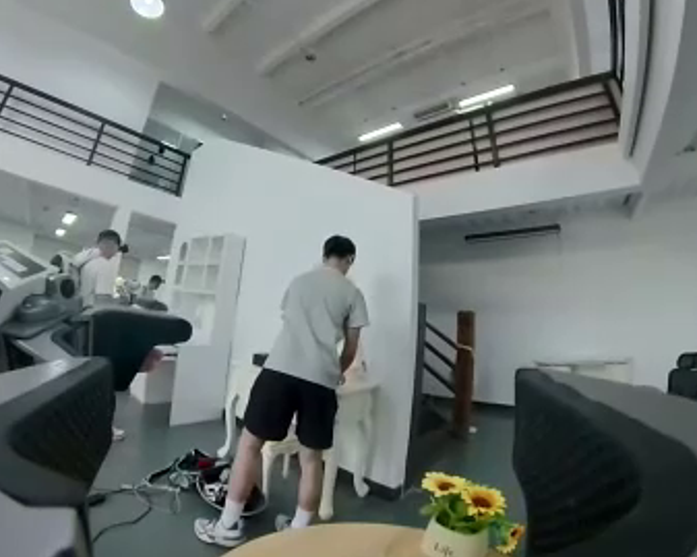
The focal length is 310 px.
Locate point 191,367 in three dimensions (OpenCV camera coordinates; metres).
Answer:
(-1.446, 0.885, 2.744)

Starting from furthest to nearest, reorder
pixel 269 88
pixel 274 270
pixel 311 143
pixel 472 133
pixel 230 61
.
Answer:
pixel 311 143
pixel 269 88
pixel 230 61
pixel 472 133
pixel 274 270

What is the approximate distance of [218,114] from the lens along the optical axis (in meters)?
5.676

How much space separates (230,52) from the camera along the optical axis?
16.854 feet

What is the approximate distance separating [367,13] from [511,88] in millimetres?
3177

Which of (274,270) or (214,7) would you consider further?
(214,7)

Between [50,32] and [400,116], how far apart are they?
23.662 ft

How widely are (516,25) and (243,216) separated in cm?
555.4

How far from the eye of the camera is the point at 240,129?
618.1 cm

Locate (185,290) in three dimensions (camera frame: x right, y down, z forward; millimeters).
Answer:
(-1877, 193, 3365)

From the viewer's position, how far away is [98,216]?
447.9 cm

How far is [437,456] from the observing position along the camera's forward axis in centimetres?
269.6

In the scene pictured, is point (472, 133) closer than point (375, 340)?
No

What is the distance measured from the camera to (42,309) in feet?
0.606

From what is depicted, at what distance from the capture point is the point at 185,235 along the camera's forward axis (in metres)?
4.209

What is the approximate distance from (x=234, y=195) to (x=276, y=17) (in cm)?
382.9

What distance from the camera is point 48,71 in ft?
8.909

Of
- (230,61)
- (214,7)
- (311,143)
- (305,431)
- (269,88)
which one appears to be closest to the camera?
(305,431)

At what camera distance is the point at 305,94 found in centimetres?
645.5

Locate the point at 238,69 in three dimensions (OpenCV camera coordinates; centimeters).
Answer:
(-224.0, -436.0, 538.8)

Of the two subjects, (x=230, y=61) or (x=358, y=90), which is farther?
(x=358, y=90)

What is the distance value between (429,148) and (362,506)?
3.847 meters

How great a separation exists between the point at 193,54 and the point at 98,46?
183.8 cm
